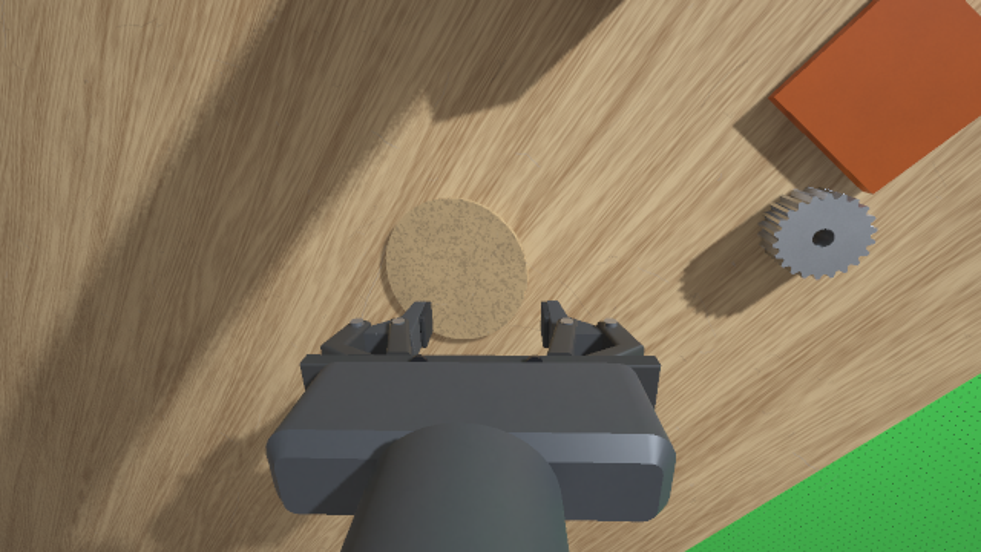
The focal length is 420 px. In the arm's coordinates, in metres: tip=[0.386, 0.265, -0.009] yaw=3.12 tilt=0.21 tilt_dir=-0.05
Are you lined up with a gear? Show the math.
Gear: pixel (808, 216)
Going straight down, the gripper lands at: (516, 266)
Error right in the image ≈ 0.128 m
Error up in the image ≈ 0.036 m
Image right, in the arm's axes = (cos(yaw), sin(yaw)) = (cos(3.12), sin(3.12)) = (-1.000, 0.022)
Image up, in the arm's axes = (-sin(yaw), cos(yaw)) = (-0.022, -1.000)
Move = error right * image right + error up * image up = 0.128 * (-1.000, 0.022) + 0.036 * (-0.022, -1.000) = (-0.129, -0.033) m
Goal = tip + move = (0.386, 0.265) + (-0.129, -0.033) = (0.257, 0.232) m
Length of the move = sqrt((-0.129)^2 + (-0.033)^2) = 0.133 m
Lined up (within 0.02 m)? 0.133 >= 0.02, so no
